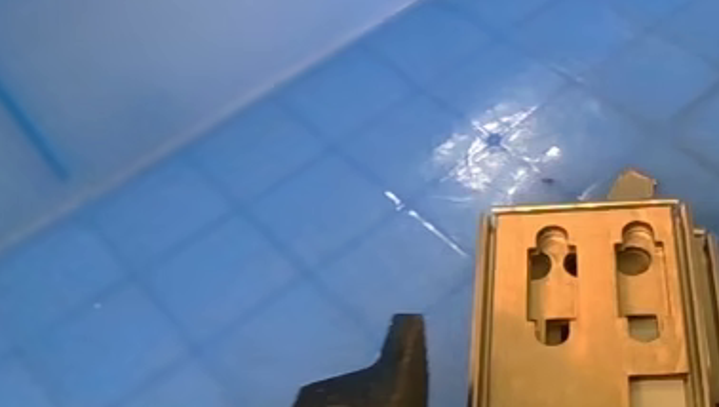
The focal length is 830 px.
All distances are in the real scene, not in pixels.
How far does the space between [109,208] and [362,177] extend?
0.07 metres

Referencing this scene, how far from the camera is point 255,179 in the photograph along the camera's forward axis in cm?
24.4

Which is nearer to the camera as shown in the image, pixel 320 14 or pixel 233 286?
pixel 233 286

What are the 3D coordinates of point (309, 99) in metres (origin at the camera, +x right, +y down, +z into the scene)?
(-0.014, -0.030, 0.261)

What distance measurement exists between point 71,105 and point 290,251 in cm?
6.8

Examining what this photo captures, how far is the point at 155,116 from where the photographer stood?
25.2 centimetres

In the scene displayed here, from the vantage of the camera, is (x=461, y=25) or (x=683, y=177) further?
(x=461, y=25)

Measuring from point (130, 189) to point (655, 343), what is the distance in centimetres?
15.5

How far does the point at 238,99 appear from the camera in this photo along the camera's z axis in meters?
0.26

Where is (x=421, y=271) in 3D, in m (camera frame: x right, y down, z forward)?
(0.016, 0.017, 0.208)

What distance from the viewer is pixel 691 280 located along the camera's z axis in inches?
6.84

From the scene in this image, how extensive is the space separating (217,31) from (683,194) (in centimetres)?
13.6

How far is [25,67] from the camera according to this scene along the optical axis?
228 mm

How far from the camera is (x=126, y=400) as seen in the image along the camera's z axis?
0.20 meters

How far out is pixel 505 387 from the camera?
0.550 feet

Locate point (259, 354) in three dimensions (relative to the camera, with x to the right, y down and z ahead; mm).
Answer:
(-23, 36, 202)

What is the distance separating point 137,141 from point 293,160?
0.143 ft

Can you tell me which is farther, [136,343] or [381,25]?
[381,25]

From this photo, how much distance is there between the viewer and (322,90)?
26.3cm

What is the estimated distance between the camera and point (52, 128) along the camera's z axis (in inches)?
9.37

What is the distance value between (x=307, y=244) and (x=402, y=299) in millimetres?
33
